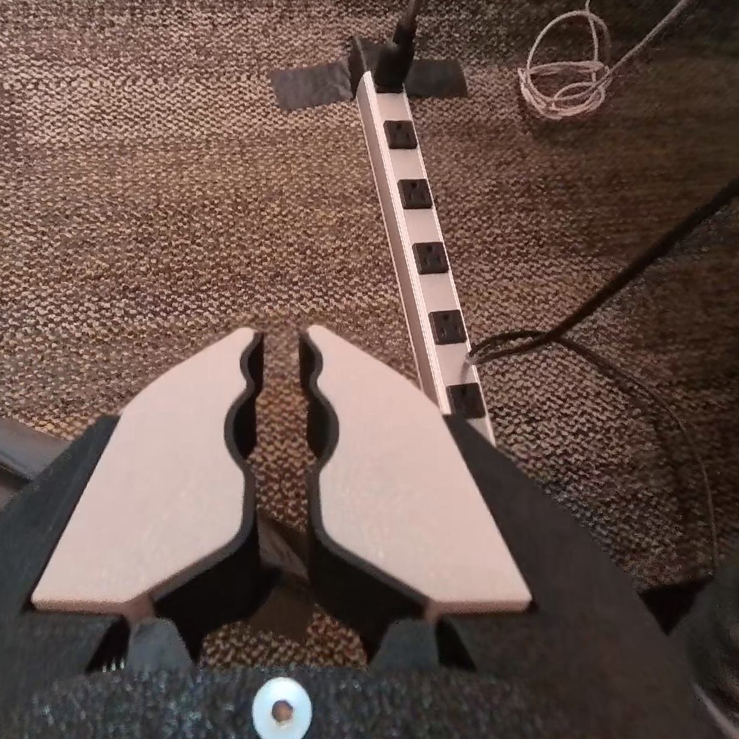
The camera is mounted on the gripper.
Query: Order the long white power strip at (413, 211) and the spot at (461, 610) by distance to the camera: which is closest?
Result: spot at (461, 610)
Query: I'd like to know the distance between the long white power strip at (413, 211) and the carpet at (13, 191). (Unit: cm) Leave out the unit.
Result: 35.6
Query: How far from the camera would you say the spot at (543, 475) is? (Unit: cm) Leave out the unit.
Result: 45.2
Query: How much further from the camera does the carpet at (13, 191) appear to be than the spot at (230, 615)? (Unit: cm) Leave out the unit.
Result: 31.2
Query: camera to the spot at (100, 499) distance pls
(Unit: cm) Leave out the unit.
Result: 7.1
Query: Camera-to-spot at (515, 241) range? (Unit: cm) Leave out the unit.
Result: 51.2
